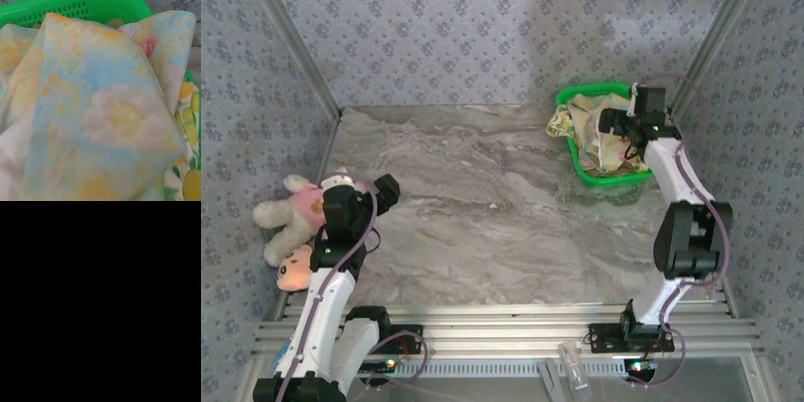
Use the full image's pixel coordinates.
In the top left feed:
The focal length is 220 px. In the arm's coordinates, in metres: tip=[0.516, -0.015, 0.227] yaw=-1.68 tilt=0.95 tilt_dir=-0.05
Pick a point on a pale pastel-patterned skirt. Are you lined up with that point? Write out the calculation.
Pale pastel-patterned skirt: at (109, 117)
Where the gripper would land if it went straight down: (84, 193)
Gap right in the image ≈ 0.018 m
Gap up in the image ≈ 0.043 m
Image right, in the arm's axes = (cos(yaw), sin(yaw)) = (cos(-1.68), sin(-1.68)) = (-0.109, -0.994)
Image up, in the arm's axes = (-sin(yaw), cos(yaw)) = (0.994, -0.109)
Move = gap right × image right + gap up × image up = 0.018 × (-0.109, -0.994) + 0.043 × (0.994, -0.109) = (0.041, -0.023) m
Target = tip + move = (0.516, -0.015) + (0.041, -0.023) = (0.557, -0.038) m
Distance to move = √(0.041² + (-0.023)²) = 0.047 m
Lined up (within 0.02 m)? 0.047 ≥ 0.02, so no
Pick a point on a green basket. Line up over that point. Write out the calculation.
Green basket: at (81, 2)
Where the gripper would land if it went straight down: (84, 193)
Gap right in the image ≈ 0.000 m
Gap up in the image ≈ 0.251 m
Image right, in the arm's axes = (cos(yaw), sin(yaw)) = (cos(-1.68), sin(-1.68)) = (-0.109, -0.994)
Image up, in the arm's axes = (-sin(yaw), cos(yaw)) = (0.994, -0.109)
Move = gap right × image right + gap up × image up = 0.000 × (-0.109, -0.994) + 0.251 × (0.994, -0.109) = (0.249, -0.027) m
Target = tip + move = (0.516, -0.015) + (0.249, -0.027) = (0.765, -0.042) m
Distance to move = √(0.249² + (-0.027)²) = 0.250 m
Lined up before the move (within 0.02 m)? 0.250 ≥ 0.02, so no
